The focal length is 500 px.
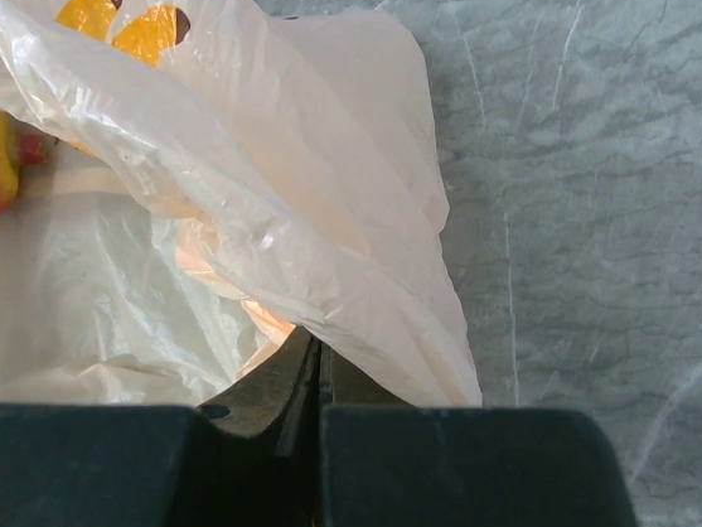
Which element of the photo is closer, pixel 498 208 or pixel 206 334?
pixel 498 208

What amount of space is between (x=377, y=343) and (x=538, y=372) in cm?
8.8

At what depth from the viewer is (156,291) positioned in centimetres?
24.3

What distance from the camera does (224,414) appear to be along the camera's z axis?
0.07 meters

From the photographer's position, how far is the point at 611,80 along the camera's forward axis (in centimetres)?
16.3

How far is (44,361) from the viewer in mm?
272

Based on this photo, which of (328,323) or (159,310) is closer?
(328,323)

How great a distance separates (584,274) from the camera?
0.546 ft

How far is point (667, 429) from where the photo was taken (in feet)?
0.52

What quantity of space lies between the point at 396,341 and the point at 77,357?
21.9 cm

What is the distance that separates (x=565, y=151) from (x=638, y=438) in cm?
9.7

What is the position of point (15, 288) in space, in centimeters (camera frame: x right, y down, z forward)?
(-19.4, 1.4, 28.1)

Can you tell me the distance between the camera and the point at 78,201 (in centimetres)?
26.1

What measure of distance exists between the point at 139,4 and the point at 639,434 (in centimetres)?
19.8

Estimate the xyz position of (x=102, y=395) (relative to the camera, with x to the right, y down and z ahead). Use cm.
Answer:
(-12.9, 6.8, 25.3)

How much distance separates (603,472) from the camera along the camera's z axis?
32mm

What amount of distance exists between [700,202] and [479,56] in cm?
8.7

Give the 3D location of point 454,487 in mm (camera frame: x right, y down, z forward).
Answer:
(6, 14, 31)

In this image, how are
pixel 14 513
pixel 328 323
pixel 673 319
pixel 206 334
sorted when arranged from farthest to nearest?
pixel 206 334 → pixel 673 319 → pixel 328 323 → pixel 14 513

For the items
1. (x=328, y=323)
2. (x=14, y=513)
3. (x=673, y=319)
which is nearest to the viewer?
(x=14, y=513)

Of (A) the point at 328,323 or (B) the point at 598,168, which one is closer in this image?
(A) the point at 328,323

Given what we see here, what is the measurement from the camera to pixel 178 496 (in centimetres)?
3.3

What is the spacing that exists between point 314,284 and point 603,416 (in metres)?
0.12
